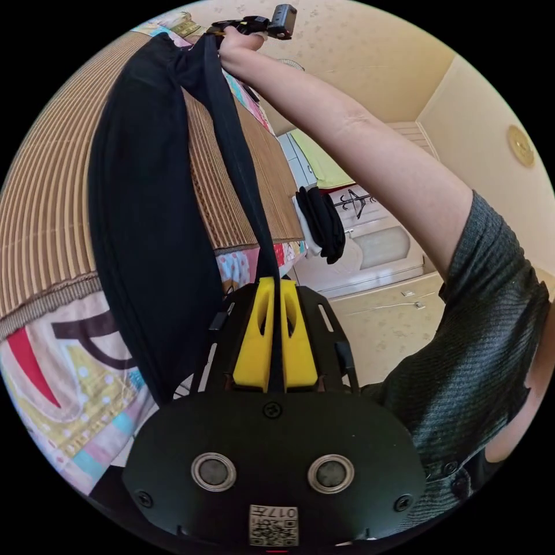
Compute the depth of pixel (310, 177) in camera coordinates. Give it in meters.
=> 1.974 meters
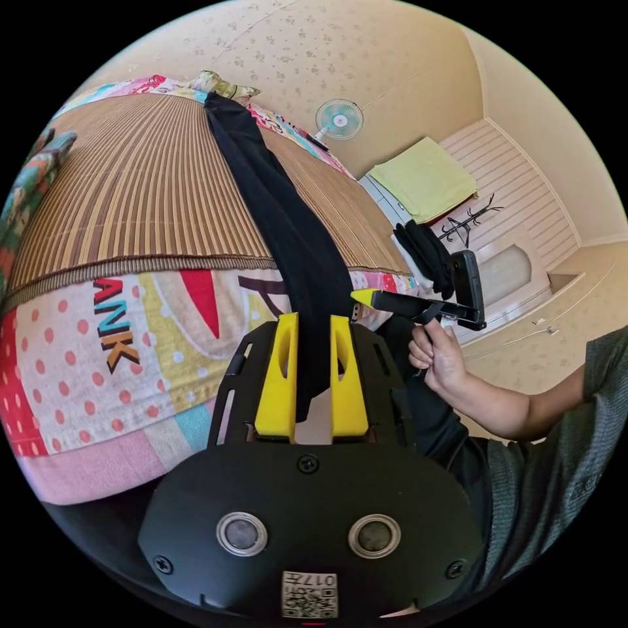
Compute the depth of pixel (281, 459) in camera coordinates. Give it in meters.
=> 0.047 meters
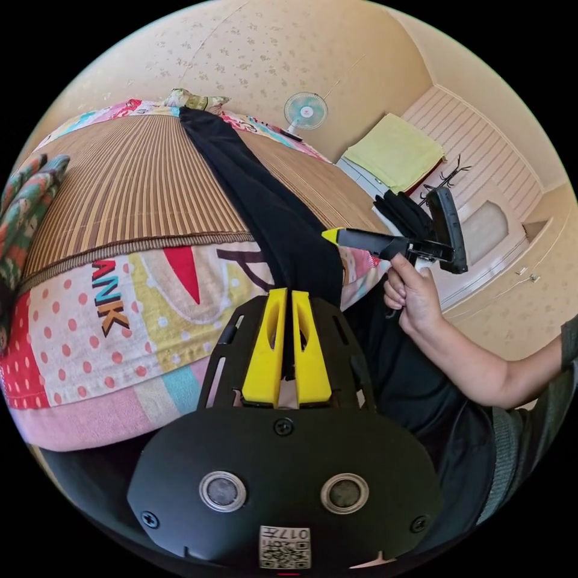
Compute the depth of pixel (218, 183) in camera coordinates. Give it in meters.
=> 0.273 meters
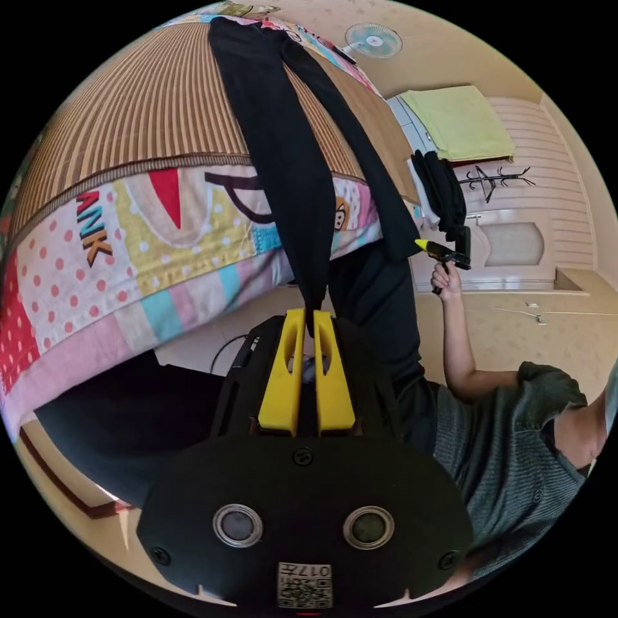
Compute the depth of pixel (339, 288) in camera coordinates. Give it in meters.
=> 0.619 meters
